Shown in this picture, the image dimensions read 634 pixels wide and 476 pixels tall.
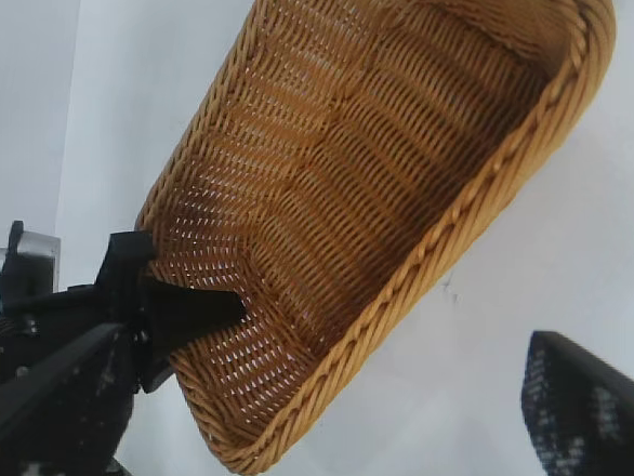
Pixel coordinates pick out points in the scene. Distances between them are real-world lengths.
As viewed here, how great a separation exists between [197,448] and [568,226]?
33.8cm

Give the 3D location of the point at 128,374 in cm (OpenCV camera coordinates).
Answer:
(-4.0, 2.9, 12.2)

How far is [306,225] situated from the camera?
384mm

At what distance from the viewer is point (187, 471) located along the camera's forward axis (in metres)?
0.466

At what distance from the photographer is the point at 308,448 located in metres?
0.375

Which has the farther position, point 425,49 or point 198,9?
point 198,9

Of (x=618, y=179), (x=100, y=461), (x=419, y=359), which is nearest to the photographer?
(x=100, y=461)

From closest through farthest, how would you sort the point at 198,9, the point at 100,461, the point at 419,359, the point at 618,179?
the point at 100,461
the point at 618,179
the point at 419,359
the point at 198,9

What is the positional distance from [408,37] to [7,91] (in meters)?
0.501

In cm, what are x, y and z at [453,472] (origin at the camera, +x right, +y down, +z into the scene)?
(7.4, 12.6, 30.3)

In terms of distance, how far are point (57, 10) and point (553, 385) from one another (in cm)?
70.7

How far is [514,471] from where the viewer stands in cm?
28.1

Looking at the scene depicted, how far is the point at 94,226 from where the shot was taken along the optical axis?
0.607m

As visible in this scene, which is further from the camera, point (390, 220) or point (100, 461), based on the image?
point (390, 220)

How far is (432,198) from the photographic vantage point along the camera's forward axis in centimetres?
31.6

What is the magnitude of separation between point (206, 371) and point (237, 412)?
3.2 cm

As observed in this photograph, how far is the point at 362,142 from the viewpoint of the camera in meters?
0.353

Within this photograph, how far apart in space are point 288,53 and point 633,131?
0.646ft

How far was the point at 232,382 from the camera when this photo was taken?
33.6 cm

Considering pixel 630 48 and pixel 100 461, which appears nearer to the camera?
pixel 100 461

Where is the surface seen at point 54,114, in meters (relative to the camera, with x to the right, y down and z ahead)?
(-0.311, -0.147, 0.667)

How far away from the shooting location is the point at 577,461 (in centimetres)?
10.1

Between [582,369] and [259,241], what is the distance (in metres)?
0.329
